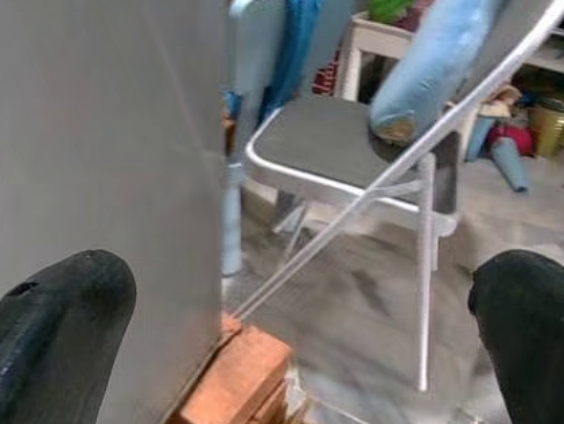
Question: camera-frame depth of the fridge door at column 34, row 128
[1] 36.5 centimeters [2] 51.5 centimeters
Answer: [1]

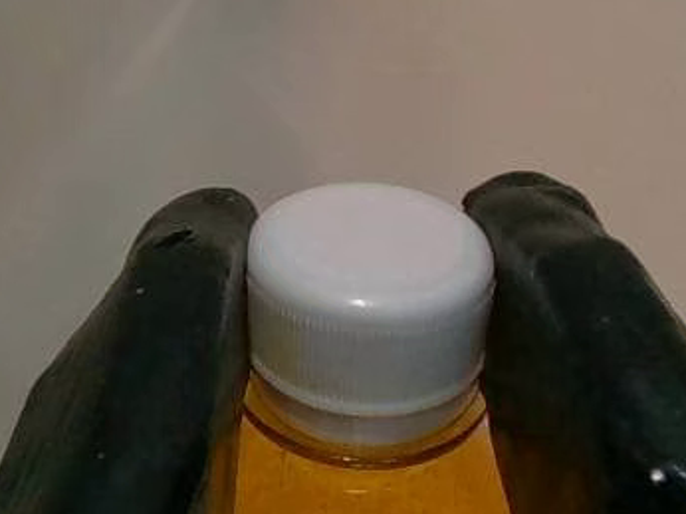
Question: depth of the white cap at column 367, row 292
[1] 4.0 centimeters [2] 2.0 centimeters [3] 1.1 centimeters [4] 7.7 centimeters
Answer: [4]

